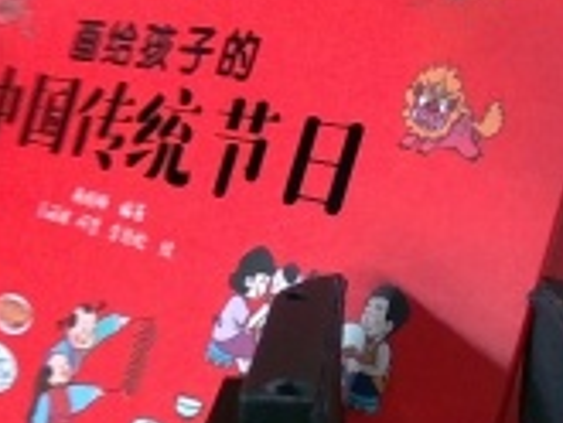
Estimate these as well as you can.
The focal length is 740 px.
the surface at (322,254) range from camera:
120 mm.
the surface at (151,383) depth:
141 mm.
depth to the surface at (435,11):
114 mm.
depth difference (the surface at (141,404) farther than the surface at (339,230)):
23 mm.
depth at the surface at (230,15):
151 mm.
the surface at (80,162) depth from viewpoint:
172 mm.
